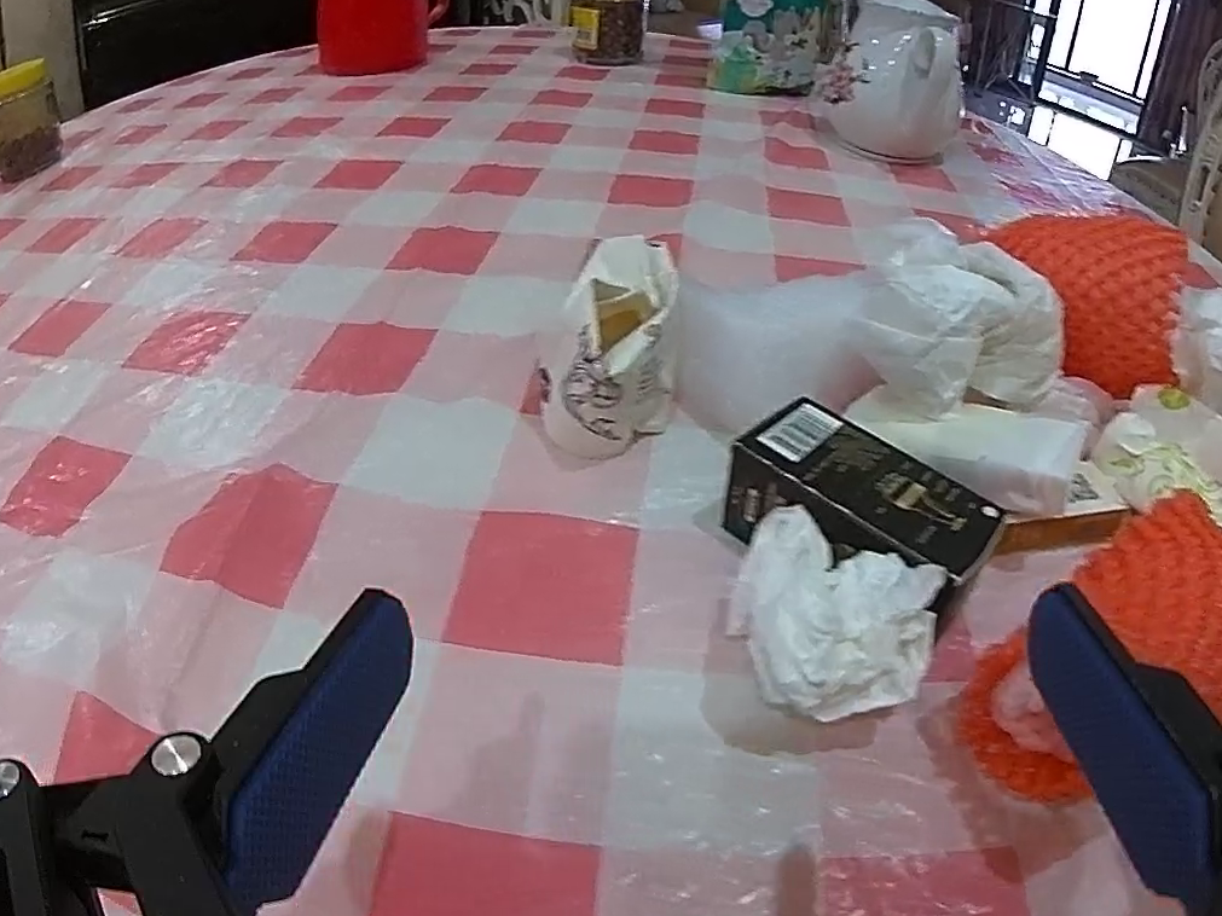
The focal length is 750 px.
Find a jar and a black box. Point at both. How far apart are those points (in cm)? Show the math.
Jar: at (606, 15), depth ≈ 77.9 cm
Black box: at (868, 496), depth ≈ 22.3 cm
Gap across the image ≈ 49.7 cm
Depth gap = 77.9 − 22.3 = 55.6 cm
Straight-line distance = √(gap across the image² + depth gap²) = √(49.7² + 55.6²) = 74.6 cm
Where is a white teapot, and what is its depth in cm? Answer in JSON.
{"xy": [889, 92], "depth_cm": 57.6}
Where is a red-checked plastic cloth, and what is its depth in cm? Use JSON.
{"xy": [103, 435], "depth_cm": 24.5}
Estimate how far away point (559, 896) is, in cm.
14.8
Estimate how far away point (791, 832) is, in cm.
17.0
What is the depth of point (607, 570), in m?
0.24
